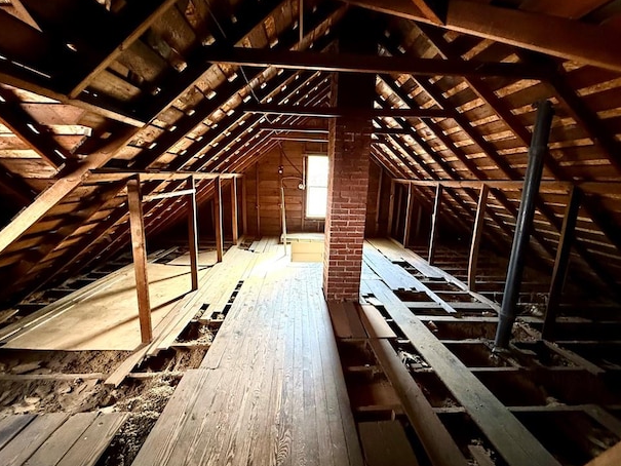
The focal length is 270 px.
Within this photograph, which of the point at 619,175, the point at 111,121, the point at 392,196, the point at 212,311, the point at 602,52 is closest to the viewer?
the point at 602,52

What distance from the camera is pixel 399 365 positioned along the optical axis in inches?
94.7

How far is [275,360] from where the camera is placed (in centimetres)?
242

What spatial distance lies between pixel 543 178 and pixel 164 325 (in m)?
4.54

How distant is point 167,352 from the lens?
2.66 meters

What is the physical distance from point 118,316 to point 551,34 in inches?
171

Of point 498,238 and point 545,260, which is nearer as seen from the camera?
point 545,260

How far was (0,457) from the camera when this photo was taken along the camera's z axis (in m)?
1.58

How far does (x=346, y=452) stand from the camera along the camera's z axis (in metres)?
1.61

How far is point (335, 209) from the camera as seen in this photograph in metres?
3.20

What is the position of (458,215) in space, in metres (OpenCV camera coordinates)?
(3.39, -0.41, 6.33)

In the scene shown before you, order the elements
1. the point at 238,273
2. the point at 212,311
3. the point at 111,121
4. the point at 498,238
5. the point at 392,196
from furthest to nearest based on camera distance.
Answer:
the point at 392,196
the point at 498,238
the point at 238,273
the point at 212,311
the point at 111,121

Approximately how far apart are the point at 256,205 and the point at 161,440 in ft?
21.0

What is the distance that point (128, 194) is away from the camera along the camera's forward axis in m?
2.47

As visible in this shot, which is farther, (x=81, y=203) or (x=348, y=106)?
(x=348, y=106)

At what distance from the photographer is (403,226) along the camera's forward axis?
8073mm

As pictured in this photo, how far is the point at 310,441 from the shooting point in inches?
65.8

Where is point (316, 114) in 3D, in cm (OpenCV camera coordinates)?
(6, -127, 294)

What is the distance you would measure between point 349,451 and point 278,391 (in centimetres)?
66

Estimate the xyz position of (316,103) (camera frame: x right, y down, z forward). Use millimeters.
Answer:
(138, -2949, 6262)

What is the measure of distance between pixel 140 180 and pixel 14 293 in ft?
8.86

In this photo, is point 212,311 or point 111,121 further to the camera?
point 212,311

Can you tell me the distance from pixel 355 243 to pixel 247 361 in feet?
5.71
